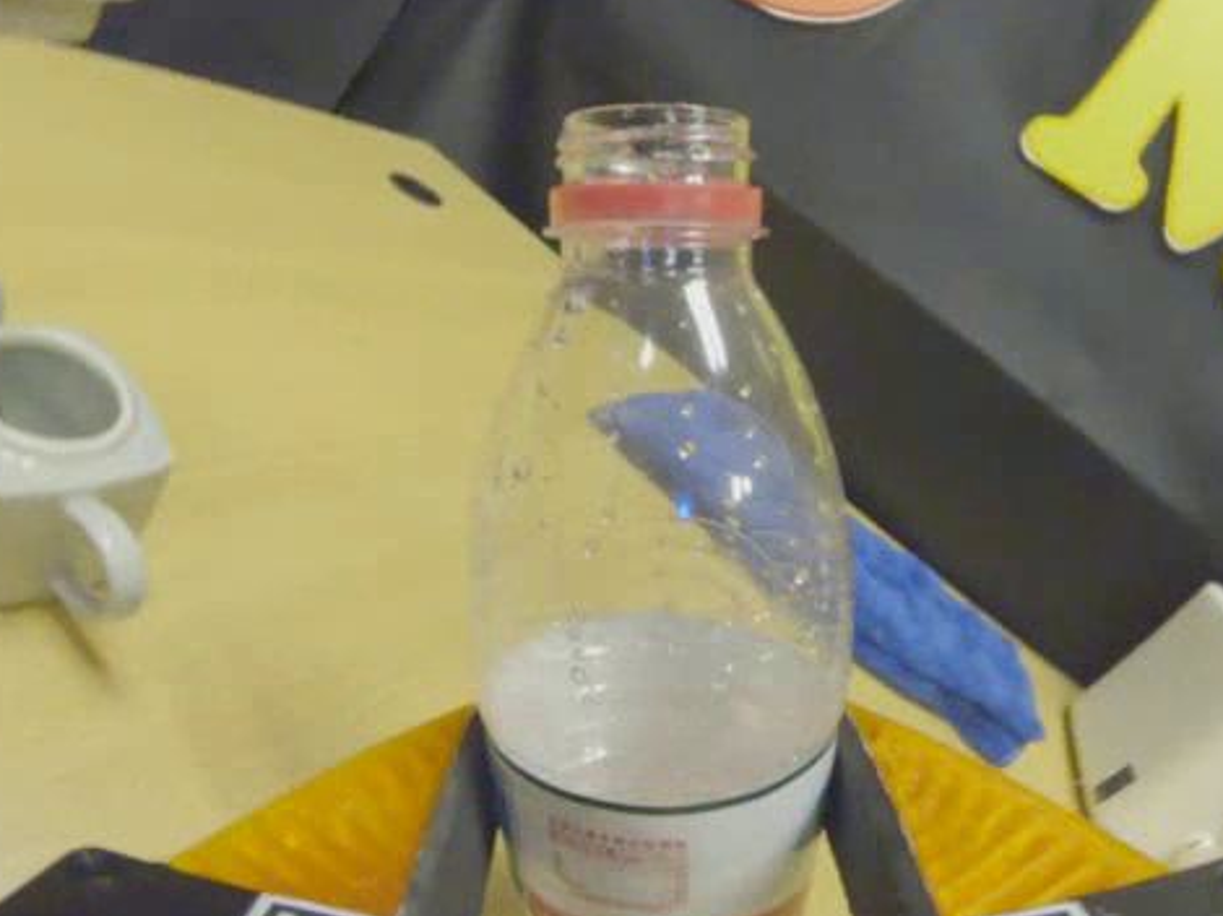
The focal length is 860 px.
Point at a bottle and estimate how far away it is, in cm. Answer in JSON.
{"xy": [662, 542], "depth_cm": 10.8}
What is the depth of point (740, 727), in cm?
11.1
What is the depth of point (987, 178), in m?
0.676
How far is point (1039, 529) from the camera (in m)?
0.647
